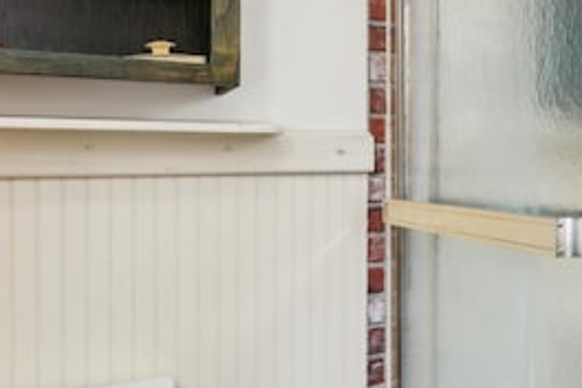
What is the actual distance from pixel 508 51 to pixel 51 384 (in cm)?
96

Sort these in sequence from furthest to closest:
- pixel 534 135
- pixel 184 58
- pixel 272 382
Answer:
1. pixel 272 382
2. pixel 184 58
3. pixel 534 135

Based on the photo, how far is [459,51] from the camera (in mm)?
1240

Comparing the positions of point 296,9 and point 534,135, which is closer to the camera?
point 534,135

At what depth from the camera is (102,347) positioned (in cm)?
134

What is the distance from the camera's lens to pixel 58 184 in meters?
1.30

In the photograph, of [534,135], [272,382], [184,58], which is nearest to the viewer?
[534,135]

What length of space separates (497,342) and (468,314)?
10 cm

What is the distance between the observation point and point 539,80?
993 millimetres

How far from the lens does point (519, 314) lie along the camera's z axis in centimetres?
110

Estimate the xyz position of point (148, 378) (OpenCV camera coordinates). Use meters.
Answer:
(-0.24, 0.33, 1.36)

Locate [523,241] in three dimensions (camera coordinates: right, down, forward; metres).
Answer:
(0.34, 0.07, 0.96)

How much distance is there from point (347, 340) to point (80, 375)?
49 centimetres

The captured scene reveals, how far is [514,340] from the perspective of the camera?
3.64ft

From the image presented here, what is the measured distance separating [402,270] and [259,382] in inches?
14.2

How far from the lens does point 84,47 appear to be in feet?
4.33

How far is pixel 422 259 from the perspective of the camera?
1404mm

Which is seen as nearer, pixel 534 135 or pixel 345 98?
pixel 534 135

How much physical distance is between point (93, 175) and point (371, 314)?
0.61 meters

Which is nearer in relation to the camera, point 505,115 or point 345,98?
point 505,115

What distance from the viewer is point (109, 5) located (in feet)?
4.34

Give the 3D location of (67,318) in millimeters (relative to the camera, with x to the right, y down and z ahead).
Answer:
(-365, 209, 1319)

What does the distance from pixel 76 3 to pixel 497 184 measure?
0.81 m
